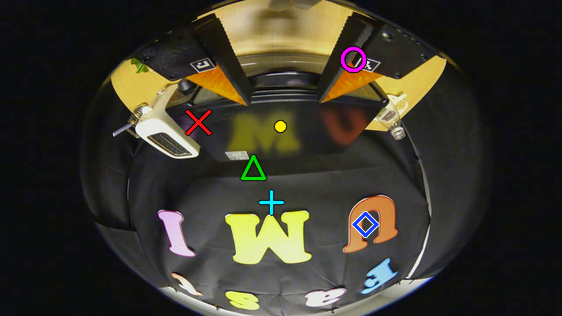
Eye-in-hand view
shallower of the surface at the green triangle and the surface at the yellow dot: surface at the yellow dot
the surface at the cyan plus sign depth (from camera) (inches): 20.0
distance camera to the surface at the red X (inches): 6.5
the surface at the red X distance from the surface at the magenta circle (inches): 7.6
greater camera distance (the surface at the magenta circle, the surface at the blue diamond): surface at the blue diamond
